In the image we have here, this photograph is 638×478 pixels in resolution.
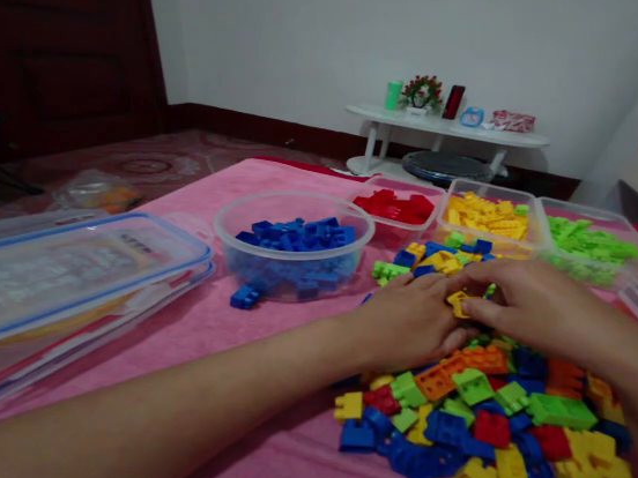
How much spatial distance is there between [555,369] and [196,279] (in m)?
0.33

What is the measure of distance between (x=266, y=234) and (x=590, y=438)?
14.06 inches

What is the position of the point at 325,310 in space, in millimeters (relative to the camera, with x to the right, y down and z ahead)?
(9, 90, 351)

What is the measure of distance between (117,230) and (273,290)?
0.19 m

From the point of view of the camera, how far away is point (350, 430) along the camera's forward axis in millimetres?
233

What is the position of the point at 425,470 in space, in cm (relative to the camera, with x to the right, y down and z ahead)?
(6.4, 18.1, 21.3)

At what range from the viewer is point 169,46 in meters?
2.19

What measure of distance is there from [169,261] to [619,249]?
56.3 centimetres

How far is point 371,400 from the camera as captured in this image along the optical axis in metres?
0.25

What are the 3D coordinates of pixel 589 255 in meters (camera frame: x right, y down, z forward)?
(0.368, 0.030, 0.434)

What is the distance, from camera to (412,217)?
18.40 inches

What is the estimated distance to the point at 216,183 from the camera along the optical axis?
2.004 feet

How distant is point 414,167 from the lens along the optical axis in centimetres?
114.5

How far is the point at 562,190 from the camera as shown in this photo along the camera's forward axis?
1.69 m

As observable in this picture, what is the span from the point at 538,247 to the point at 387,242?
197 millimetres

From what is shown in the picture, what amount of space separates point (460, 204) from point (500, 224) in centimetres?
8.8

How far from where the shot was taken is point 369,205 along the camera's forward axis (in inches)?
18.78

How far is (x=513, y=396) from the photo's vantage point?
0.24 metres
